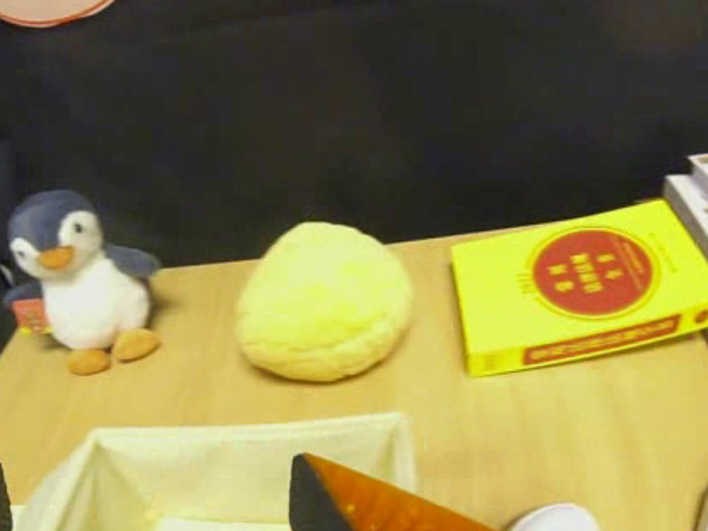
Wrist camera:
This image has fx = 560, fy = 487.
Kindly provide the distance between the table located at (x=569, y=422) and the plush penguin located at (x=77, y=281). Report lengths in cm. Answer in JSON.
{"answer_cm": 50.8}
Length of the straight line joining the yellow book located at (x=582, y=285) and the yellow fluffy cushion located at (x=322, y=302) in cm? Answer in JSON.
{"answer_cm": 26.3}
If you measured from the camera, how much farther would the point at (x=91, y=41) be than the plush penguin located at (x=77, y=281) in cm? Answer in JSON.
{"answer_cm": 11.8}
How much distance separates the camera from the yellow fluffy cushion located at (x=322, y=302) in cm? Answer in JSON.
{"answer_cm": 47.5}
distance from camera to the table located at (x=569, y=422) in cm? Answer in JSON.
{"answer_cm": 45.8}
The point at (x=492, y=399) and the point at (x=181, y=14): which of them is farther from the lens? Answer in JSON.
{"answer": "point at (x=181, y=14)"}
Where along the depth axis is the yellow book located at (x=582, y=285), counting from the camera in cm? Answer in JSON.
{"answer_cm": 52.3}
